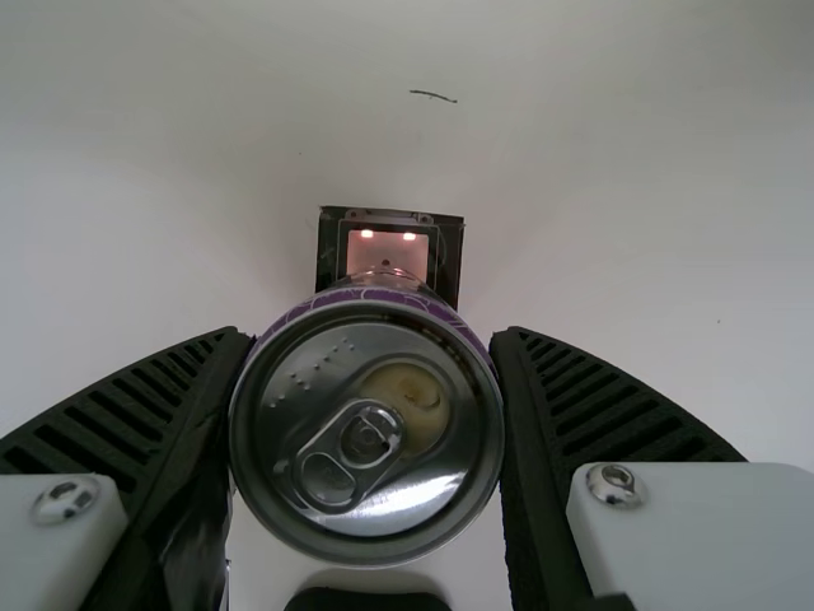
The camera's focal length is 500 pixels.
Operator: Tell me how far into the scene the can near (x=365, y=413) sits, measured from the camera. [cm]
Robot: 10.0 cm.
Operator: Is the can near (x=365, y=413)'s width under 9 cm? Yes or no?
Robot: Yes.
